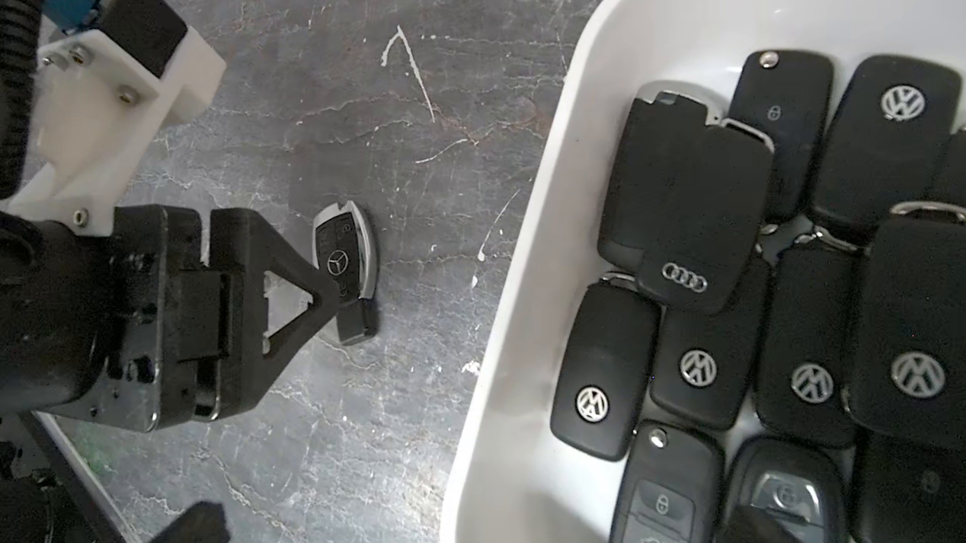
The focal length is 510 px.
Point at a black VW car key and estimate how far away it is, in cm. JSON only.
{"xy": [613, 330], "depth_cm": 20.7}
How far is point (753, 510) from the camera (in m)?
0.088
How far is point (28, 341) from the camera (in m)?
0.143
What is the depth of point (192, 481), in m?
0.307
